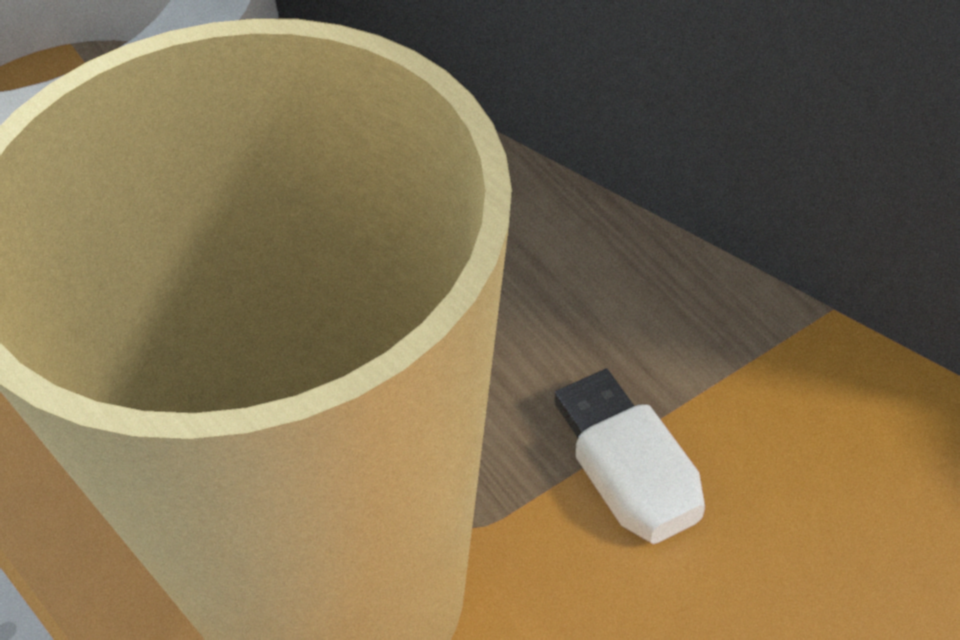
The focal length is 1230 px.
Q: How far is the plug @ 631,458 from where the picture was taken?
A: From the viewpoint of this photo, the plug @ 631,458 is 8.9in away.
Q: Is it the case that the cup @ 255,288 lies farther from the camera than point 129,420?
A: yes
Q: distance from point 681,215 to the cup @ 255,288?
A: The 3D distance between point 681,215 and the cup @ 255,288 comes to 4.4in.
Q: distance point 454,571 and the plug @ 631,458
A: From point 454,571 to the plug @ 631,458 it is 1.9in.
